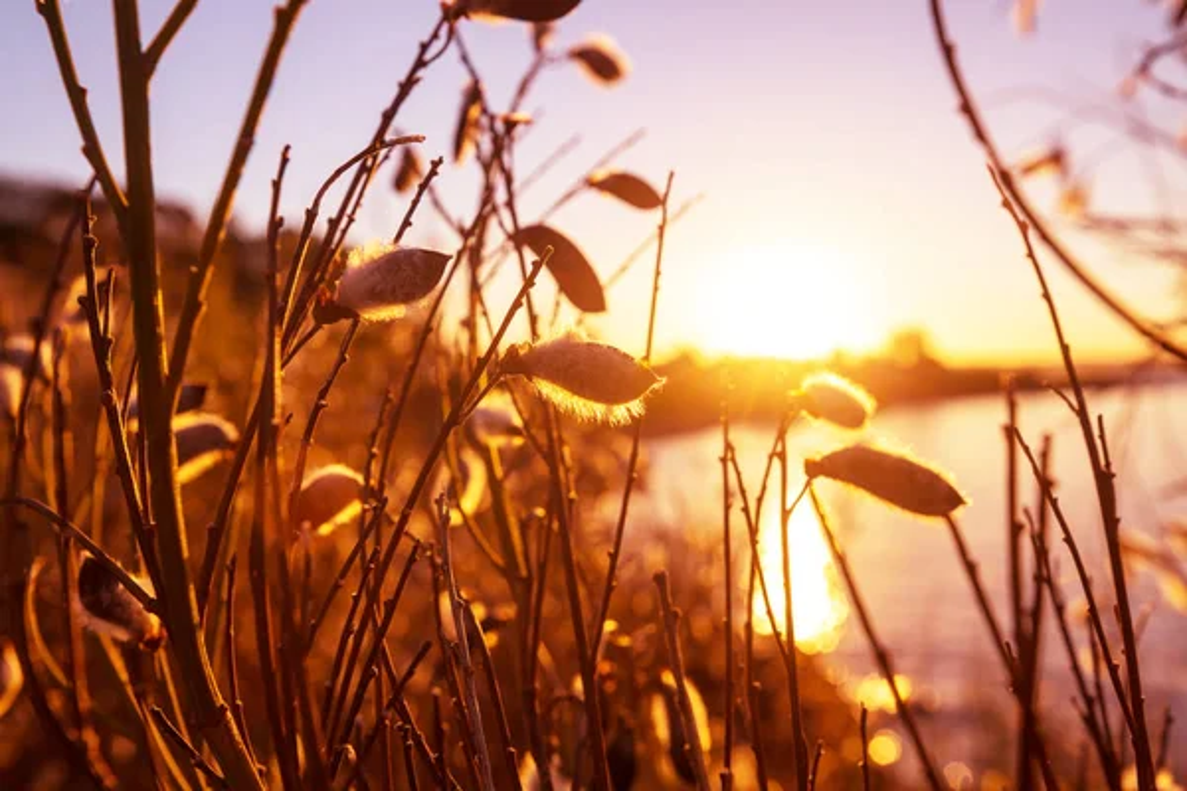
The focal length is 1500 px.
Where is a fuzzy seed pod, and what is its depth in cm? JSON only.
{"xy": [584, 376], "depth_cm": 36.9}
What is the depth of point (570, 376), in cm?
36.9
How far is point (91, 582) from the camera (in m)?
0.354
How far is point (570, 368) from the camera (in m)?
0.369
